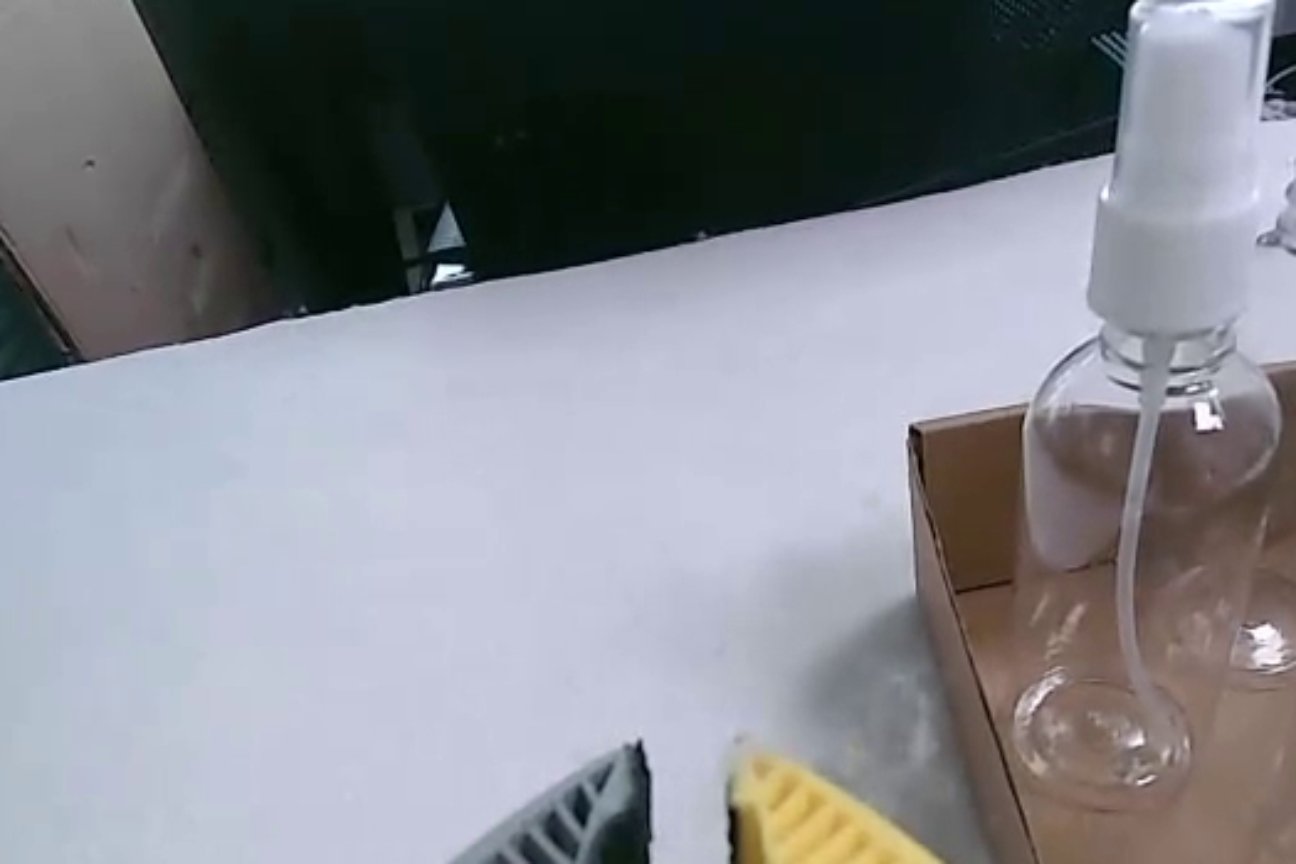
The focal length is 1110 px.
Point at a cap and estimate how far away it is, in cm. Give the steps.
Location: (1176, 211)
Opposite edges: (1117, 152), (1254, 169)
Apparent span = sqrt((1254 - 1117)^2 + (169 - 152)^2) = 138 px
Real span: about 2.1 cm
Depth = focal length * real span / apparent span = 1110 * 2.1 / 138 = 16.9 cm
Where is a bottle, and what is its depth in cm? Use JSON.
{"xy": [1154, 425], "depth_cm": 21.7}
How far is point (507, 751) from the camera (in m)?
0.336
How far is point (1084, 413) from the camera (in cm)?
22.6
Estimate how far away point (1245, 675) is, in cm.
30.9
